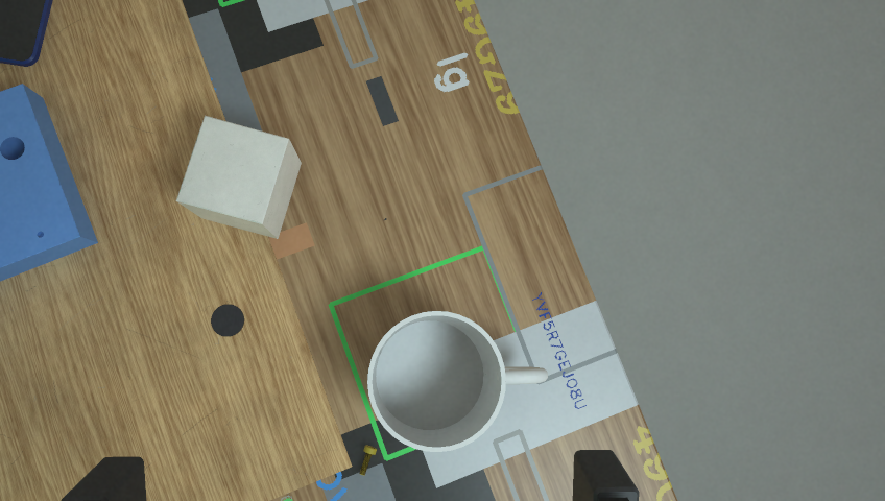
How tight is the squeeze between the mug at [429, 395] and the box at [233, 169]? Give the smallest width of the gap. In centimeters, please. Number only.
11.6
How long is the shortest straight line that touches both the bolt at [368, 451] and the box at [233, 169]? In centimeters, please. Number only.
17.5
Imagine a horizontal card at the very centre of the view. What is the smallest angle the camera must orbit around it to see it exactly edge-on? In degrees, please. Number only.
81
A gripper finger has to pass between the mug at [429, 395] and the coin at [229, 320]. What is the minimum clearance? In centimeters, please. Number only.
10.5
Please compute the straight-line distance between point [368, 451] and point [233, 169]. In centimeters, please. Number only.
23.2
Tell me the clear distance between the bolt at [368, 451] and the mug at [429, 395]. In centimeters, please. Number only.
2.4
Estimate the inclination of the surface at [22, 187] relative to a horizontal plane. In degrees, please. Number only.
0
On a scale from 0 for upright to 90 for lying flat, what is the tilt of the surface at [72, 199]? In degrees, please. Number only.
0
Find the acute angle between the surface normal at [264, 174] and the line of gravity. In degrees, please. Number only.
0
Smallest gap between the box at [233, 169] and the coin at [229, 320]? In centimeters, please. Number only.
5.9
